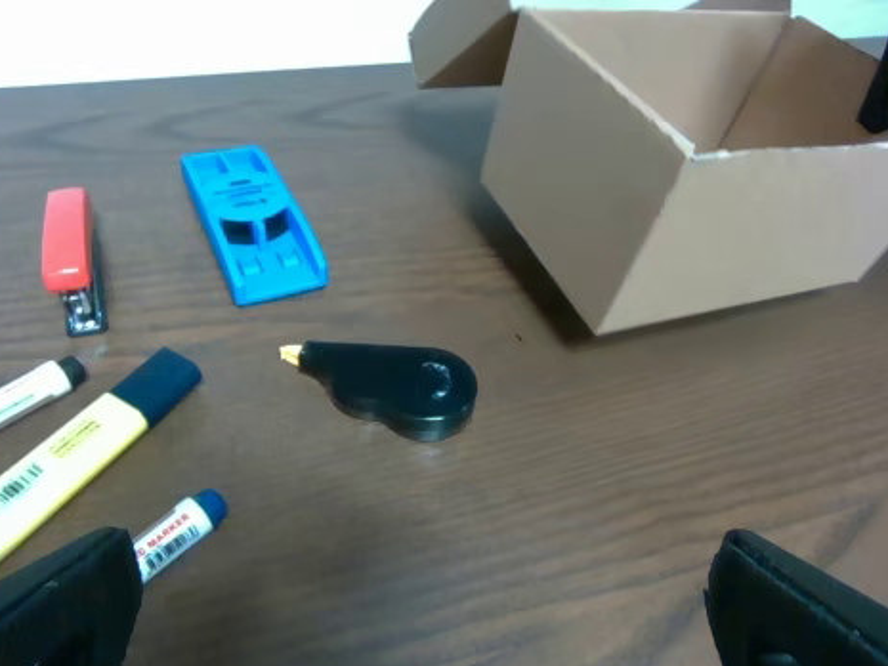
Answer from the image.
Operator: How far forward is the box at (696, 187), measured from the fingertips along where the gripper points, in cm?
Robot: 16.3
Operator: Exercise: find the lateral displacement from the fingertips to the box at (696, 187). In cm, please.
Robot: right by 10.4
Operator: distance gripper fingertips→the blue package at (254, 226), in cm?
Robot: 28.8
